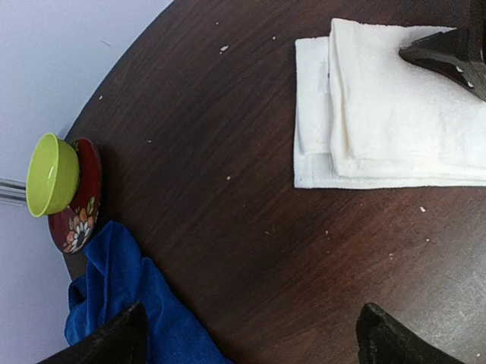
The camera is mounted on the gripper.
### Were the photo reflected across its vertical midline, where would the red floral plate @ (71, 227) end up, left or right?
right

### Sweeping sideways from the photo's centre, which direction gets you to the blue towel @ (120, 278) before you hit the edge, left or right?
left

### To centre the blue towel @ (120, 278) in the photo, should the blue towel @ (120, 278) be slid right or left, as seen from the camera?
right

